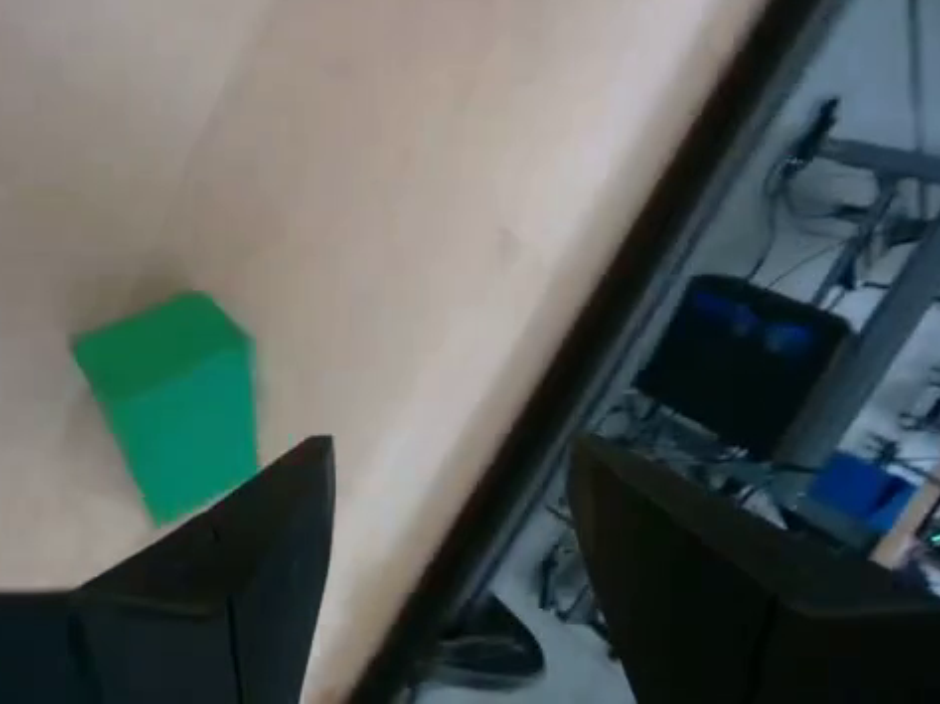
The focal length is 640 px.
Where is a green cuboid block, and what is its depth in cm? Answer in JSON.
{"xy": [171, 394], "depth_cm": 12.1}
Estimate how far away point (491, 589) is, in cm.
25.1
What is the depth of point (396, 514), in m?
0.21
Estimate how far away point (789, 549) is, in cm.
6.5
